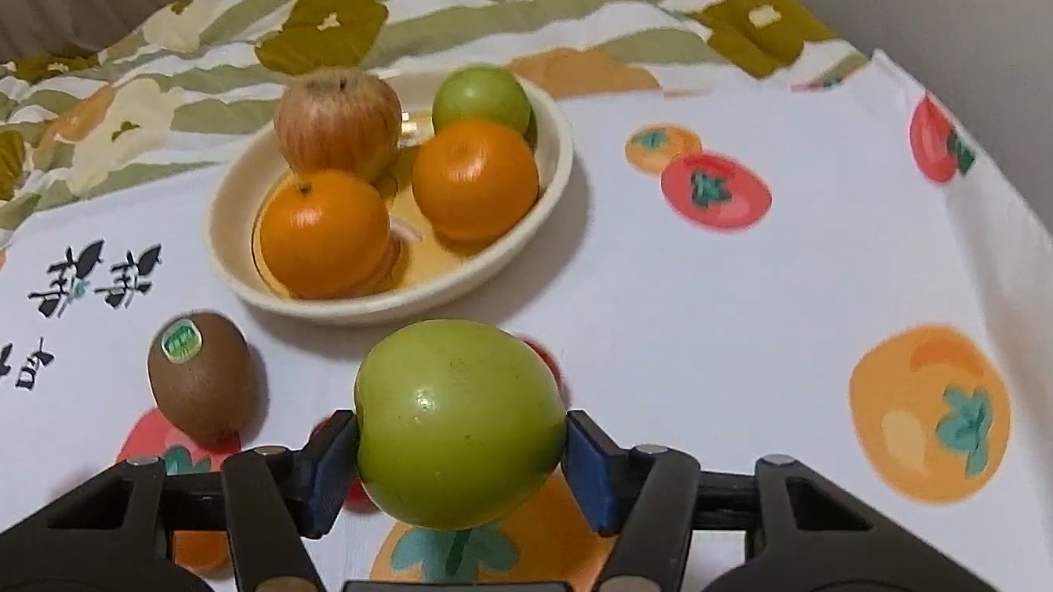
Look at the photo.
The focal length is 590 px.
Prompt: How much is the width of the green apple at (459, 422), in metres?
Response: 0.05 m

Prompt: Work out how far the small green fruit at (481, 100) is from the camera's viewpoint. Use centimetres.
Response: 29 cm

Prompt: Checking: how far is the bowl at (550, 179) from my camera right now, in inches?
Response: 11 in

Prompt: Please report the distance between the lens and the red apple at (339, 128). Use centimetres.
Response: 29 cm

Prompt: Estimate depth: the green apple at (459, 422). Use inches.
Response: 5 in

